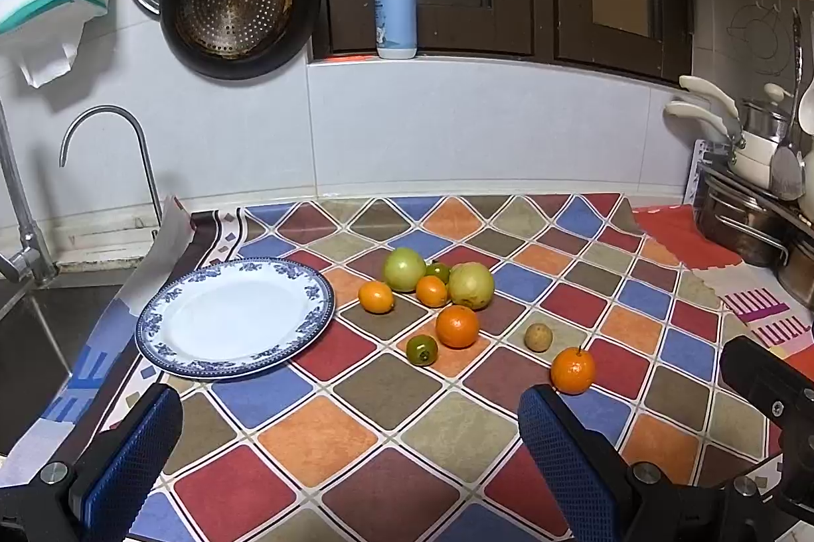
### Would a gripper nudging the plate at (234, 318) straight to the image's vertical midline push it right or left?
right

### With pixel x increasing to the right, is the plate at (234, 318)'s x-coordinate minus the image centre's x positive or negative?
negative

